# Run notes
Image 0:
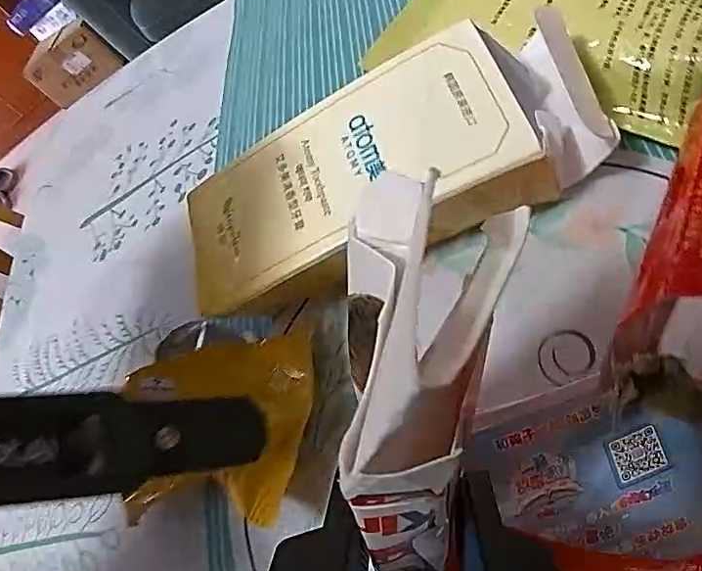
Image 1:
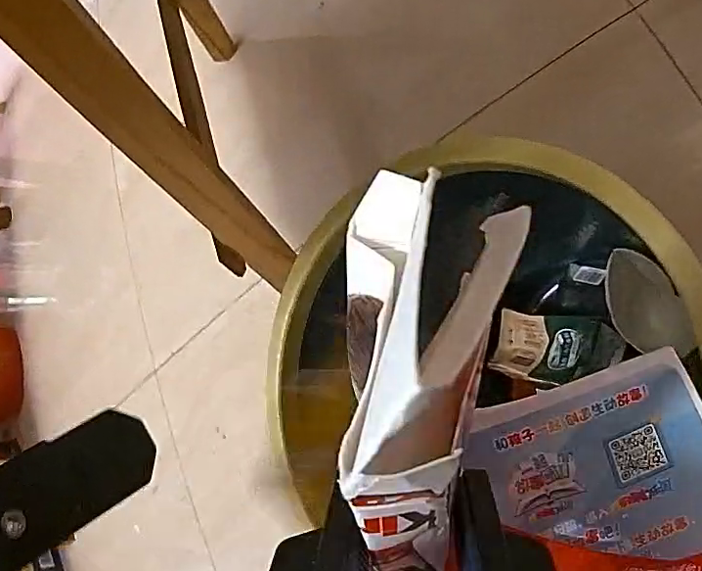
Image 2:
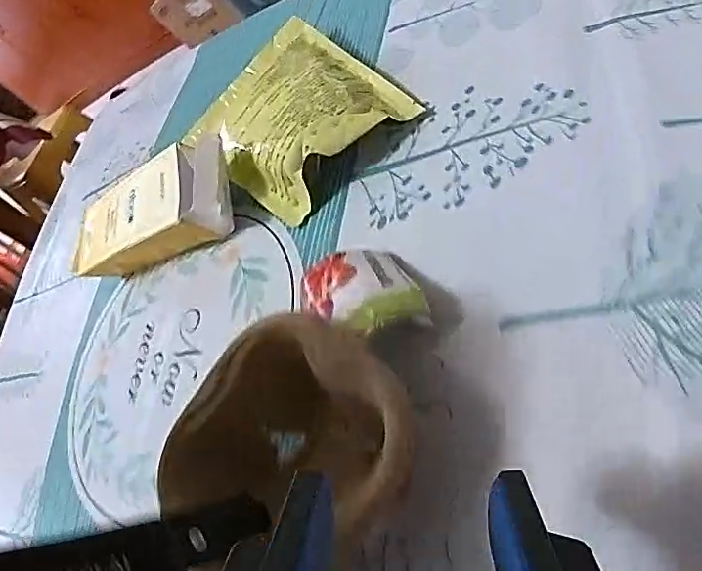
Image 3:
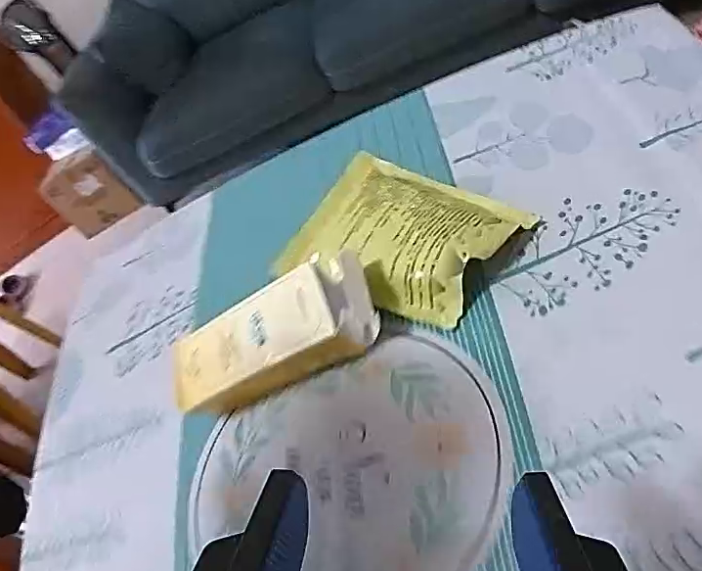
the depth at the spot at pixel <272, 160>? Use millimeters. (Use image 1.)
743 mm

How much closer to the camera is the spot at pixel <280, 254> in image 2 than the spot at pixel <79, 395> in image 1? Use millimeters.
781 mm

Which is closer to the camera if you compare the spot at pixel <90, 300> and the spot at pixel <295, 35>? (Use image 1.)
the spot at pixel <295, 35>

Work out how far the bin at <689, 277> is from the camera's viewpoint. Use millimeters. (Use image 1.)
206 mm

